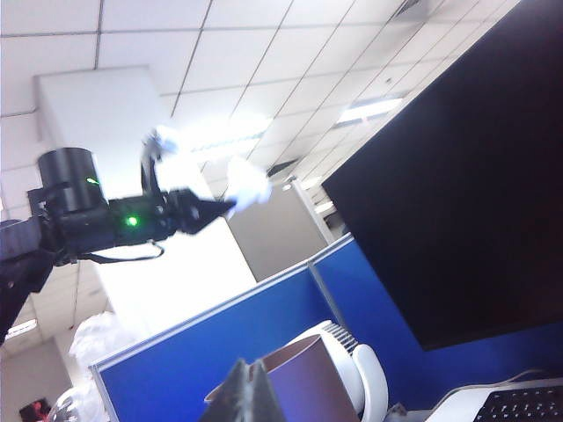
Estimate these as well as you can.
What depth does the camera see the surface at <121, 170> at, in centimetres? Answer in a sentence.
The range from the camera to the surface at <121, 170> is 227.9 cm.
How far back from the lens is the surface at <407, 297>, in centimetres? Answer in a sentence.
The surface at <407, 297> is at a depth of 70.2 cm.
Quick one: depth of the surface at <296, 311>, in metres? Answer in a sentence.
Looking through the camera, the surface at <296, 311> is about 1.060 m away.
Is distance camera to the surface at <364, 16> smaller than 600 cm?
yes
